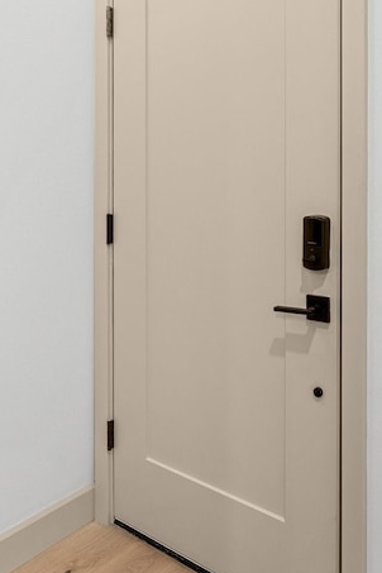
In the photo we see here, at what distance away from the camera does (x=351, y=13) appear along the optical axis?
1421 mm

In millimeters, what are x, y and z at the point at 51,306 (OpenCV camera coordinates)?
(-491, 55, 2225)

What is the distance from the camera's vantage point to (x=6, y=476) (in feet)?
7.20

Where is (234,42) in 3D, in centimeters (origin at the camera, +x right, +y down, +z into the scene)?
(13, -75, 172)

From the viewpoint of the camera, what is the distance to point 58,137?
2.13 meters

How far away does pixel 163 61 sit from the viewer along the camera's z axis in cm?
193

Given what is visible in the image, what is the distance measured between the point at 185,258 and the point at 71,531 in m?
1.13

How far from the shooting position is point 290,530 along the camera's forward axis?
1.85 meters

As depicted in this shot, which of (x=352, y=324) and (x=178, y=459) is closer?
(x=352, y=324)

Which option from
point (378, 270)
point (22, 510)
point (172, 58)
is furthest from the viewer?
point (22, 510)

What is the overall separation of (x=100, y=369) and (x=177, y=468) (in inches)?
18.5

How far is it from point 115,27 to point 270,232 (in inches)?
39.1

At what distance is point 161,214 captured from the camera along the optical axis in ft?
6.72

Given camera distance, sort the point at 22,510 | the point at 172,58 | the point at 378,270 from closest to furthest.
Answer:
the point at 378,270 < the point at 172,58 < the point at 22,510

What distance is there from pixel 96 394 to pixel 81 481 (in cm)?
32

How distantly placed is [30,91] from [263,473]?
146 cm

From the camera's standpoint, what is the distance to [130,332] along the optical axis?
2240 mm

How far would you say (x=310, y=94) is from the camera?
1565 mm

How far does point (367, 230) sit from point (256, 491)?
903mm

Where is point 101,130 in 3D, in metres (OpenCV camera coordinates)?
(-0.33, -0.59, 2.18)

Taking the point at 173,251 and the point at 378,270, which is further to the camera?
the point at 173,251

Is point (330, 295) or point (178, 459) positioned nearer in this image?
point (330, 295)

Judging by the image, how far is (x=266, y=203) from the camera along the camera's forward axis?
1.74m
